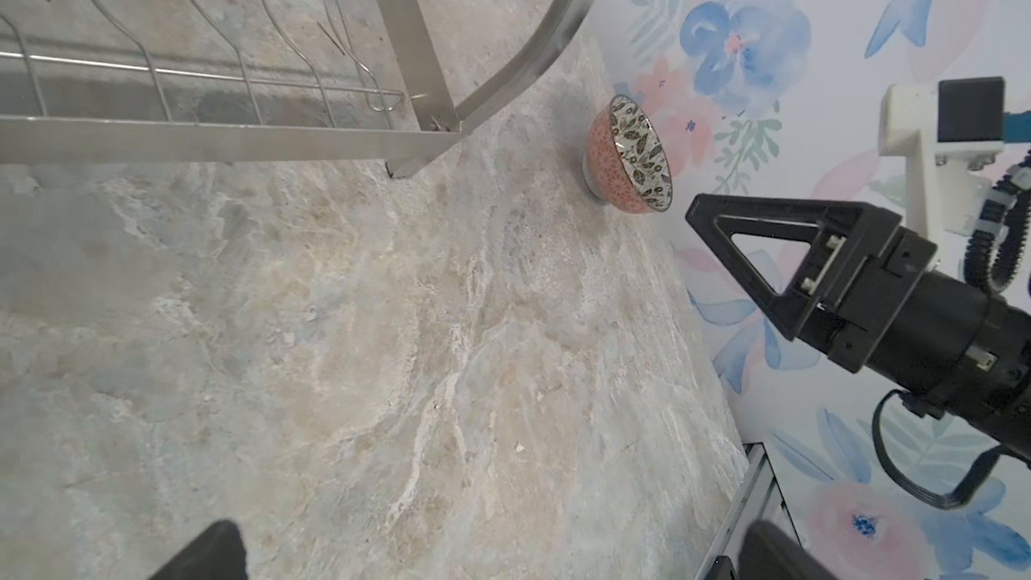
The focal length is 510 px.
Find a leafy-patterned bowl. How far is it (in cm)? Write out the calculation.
Location: (619, 187)
Endpoints: (605, 108), (640, 213)
Size in pixels = sqrt((640 - 605)^2 + (213 - 108)^2) = 111 px
Actual size ≈ 9.9 cm
Distance = focal length * actual size / size in pixels = 510 * 9.9 / 111 = 45.5 cm
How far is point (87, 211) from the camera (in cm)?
21.1
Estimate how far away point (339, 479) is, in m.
0.254
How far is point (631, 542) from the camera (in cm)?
40.8
